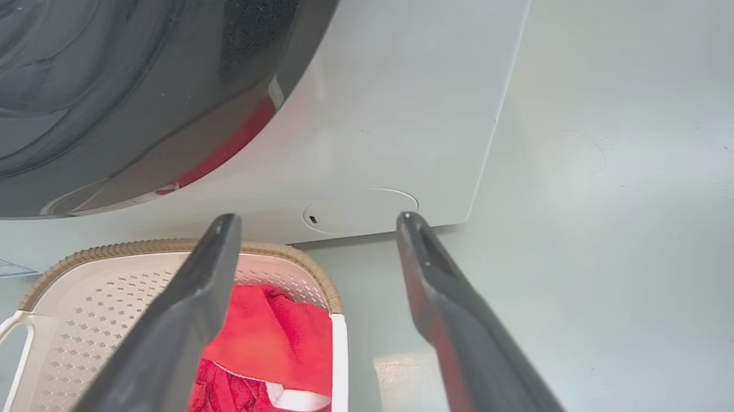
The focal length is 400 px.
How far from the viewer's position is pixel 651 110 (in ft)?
1.604

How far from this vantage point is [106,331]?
353 millimetres

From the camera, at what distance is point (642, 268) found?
40.5cm

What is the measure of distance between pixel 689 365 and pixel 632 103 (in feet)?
0.986

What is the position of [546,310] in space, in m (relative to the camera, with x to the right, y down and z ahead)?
(0.177, 0.103, 0.402)

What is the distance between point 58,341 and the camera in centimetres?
31.8

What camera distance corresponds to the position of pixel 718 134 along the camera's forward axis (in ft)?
1.508

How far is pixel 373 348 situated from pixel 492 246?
171mm

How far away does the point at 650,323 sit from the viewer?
380 mm

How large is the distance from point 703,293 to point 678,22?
0.376 m

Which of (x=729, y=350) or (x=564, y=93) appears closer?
(x=729, y=350)

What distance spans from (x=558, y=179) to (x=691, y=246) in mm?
139

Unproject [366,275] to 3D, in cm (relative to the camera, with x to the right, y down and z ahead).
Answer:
(-0.1, 7.9, 44.7)

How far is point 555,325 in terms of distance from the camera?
0.394 m

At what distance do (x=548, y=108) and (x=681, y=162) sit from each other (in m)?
0.152

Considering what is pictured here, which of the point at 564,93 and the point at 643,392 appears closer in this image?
the point at 643,392

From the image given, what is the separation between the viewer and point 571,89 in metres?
0.524

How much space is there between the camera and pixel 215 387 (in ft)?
1.078

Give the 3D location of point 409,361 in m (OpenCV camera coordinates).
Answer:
(0.043, 0.157, 0.399)

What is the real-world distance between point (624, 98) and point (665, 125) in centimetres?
5.5
